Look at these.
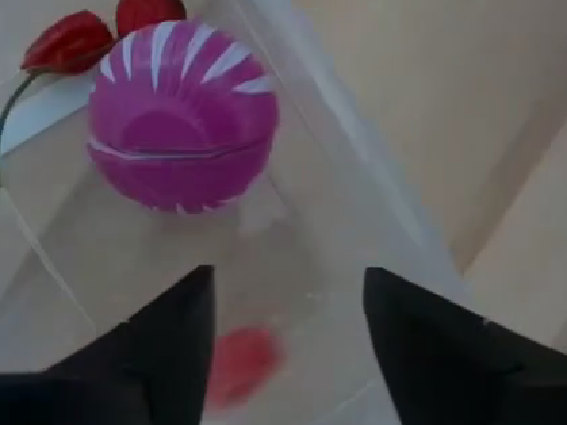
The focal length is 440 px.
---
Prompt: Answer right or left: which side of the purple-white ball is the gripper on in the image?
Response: Right

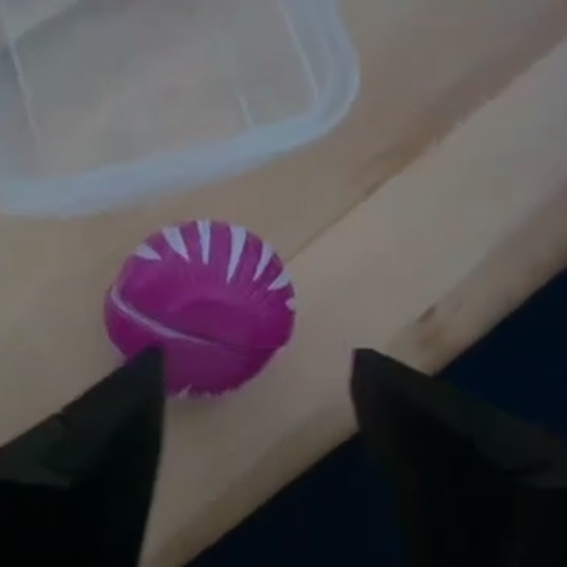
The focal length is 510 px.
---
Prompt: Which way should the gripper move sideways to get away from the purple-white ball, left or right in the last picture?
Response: Right

